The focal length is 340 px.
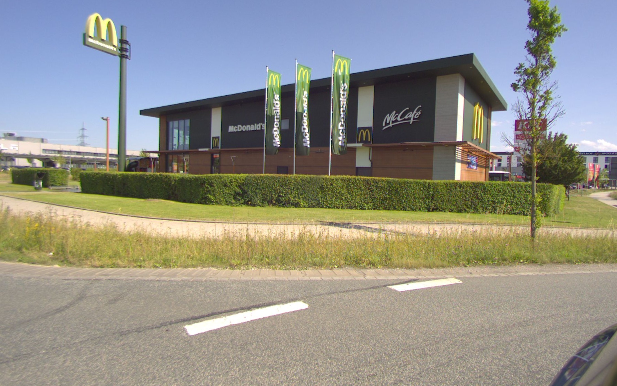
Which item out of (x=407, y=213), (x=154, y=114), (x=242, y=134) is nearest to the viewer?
(x=407, y=213)

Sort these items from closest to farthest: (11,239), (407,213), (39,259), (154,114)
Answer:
(39,259)
(11,239)
(407,213)
(154,114)

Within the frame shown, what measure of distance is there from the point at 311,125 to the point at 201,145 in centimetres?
1596

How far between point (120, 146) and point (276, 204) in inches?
1463

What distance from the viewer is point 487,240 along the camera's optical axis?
8091mm

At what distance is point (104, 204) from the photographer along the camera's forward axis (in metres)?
16.0

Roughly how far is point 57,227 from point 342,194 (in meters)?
11.5

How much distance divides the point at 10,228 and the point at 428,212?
50.4ft

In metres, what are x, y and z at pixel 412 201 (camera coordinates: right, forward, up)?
(5.26, 17.33, -0.39)

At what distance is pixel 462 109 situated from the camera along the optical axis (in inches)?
938

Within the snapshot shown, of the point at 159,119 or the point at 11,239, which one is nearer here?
the point at 11,239

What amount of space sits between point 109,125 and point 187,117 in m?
14.5

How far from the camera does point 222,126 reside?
1490 inches

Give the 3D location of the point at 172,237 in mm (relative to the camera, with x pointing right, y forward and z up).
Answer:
(-3176, 8043, -997)

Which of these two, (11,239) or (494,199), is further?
(494,199)

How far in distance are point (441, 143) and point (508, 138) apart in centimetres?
1510

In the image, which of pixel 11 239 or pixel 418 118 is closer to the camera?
pixel 11 239

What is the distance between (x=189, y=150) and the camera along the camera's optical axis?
39.7 metres

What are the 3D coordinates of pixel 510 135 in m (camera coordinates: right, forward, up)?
(5.29, 8.95, 1.46)

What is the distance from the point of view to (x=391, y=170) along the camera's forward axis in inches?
1032

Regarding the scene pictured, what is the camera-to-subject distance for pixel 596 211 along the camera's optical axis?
2248 centimetres

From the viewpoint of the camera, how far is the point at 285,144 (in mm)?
32454

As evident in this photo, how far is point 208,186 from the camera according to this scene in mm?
16944
